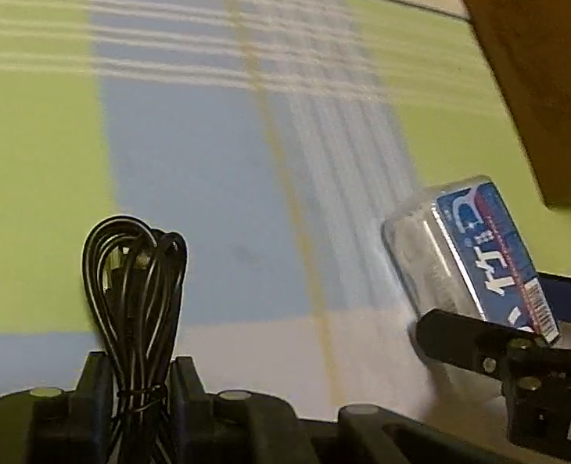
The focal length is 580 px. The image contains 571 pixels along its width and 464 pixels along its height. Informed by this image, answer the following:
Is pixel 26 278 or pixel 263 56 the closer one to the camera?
pixel 26 278

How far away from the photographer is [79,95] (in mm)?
199

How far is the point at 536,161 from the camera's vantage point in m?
0.32

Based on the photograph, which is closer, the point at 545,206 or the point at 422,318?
the point at 422,318

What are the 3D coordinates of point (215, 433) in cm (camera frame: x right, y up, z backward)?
(-1.2, -3.6, -10.1)

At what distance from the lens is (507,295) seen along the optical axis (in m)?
0.23

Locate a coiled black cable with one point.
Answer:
(134, 294)

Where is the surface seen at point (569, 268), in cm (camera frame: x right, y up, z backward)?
(16.6, -2.1, -30.9)

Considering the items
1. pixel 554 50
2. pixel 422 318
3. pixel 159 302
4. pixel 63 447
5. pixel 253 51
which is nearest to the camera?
pixel 63 447

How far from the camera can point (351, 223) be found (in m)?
0.24

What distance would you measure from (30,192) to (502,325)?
7.21 inches

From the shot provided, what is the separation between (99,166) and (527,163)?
250 mm

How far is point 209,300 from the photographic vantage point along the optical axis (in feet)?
0.63

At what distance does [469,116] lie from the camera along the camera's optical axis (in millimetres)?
313

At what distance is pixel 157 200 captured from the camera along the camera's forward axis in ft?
0.65

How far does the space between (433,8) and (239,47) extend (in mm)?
163

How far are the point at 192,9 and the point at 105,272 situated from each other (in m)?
0.13

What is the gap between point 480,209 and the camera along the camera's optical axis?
23.9 centimetres
